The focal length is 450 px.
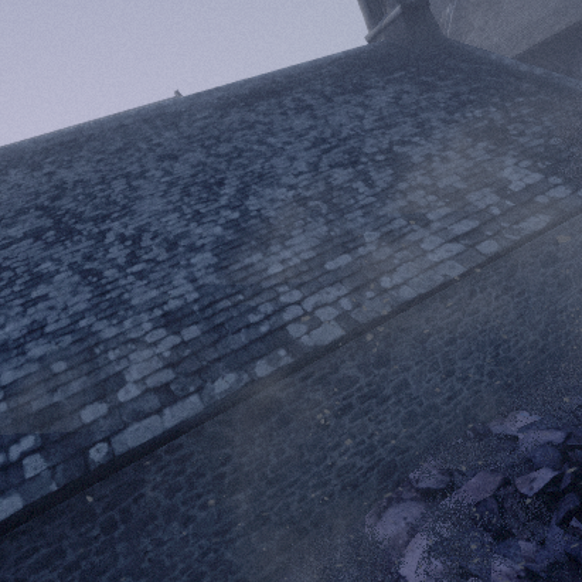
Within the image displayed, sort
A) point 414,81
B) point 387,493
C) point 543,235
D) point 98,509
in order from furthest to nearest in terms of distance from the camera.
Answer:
point 414,81 > point 543,235 > point 387,493 > point 98,509

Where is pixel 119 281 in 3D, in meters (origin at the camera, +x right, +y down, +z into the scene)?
(-3.04, -0.18, 7.76)

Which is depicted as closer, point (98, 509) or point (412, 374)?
point (98, 509)

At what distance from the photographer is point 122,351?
6783 mm

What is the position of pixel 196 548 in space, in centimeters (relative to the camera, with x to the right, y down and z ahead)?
(-134, 358, 630)

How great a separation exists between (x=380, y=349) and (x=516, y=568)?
10.8 feet

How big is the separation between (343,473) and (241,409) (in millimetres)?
2059

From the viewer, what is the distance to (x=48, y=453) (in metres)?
5.69

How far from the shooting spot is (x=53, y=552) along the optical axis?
551cm

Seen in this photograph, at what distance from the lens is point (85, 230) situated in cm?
873

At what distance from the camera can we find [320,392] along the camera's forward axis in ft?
23.6

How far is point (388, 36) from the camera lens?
51.5 feet

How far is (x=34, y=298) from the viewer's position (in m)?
7.44

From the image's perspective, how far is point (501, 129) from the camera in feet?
38.2

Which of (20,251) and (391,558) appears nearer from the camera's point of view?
(391,558)

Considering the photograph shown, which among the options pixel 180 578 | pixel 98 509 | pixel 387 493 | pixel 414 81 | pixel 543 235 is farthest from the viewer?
pixel 414 81

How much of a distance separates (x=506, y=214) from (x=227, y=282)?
18.8ft

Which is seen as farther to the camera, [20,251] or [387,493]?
[20,251]

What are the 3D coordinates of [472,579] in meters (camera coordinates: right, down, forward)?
(2.11, 3.40, 5.64)

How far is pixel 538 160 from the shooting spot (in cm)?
1071

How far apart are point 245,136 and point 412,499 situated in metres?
8.69

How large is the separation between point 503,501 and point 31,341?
717cm

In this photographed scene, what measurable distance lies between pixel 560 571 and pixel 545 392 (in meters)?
3.61
